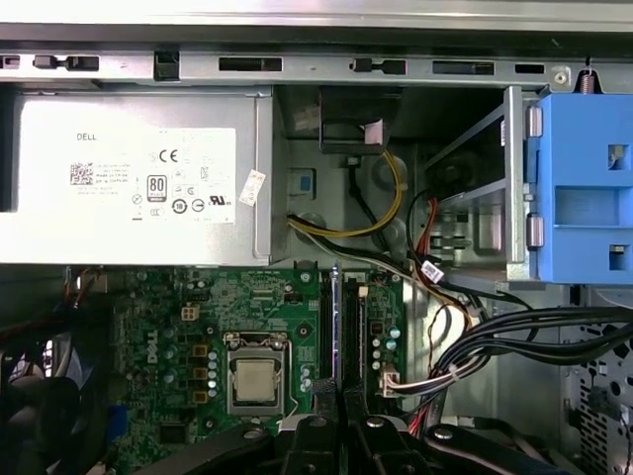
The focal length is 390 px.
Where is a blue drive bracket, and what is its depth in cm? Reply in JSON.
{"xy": [584, 189], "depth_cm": 16.7}
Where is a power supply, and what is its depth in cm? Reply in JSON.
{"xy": [130, 178], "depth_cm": 17.5}
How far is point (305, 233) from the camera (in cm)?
30.7
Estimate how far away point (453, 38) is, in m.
0.162
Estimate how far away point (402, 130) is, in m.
0.282
